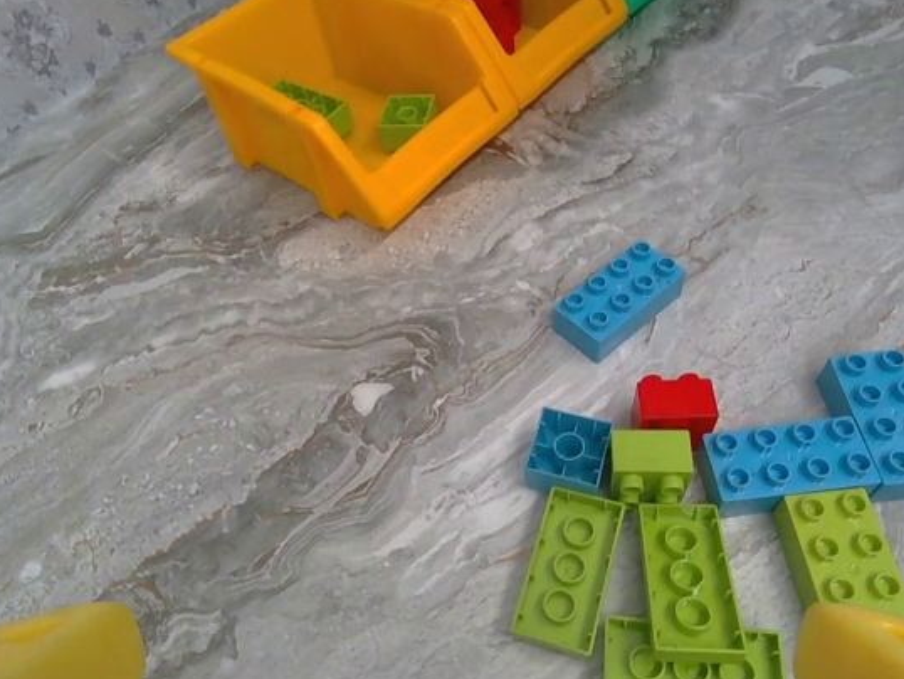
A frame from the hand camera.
With image rows numbered from the top starting at zero, is the row number of the studded blue brick at (x=641, y=283) larger than that of the lime green brick at (x=558, y=612)? -> no
To push the studded blue brick at (x=641, y=283) off the nearer of the photo's left and right edges, which side of it do I poke, right or left? -> left
Would a person facing the camera need to reach to their left to get the light blue brick at (x=748, y=468)? -> yes
From the camera's view, to which side is the light blue brick at (x=748, y=468) displaced from the gripper, right or left? -> right
